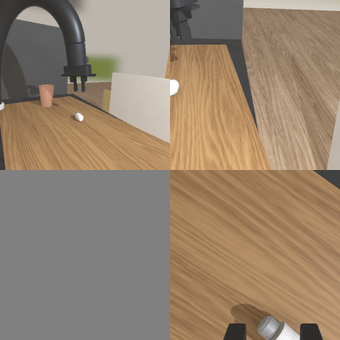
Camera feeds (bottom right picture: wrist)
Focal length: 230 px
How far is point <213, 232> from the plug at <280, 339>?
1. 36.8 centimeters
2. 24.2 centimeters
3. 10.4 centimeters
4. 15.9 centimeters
3
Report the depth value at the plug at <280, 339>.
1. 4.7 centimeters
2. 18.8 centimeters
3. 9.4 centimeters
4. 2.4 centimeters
2
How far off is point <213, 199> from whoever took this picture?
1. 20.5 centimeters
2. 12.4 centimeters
1
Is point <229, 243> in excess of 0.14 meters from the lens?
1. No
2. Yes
2
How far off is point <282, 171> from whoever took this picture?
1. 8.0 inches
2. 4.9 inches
1
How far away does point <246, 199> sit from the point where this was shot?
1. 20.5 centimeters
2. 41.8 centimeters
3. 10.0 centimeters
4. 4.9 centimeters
1
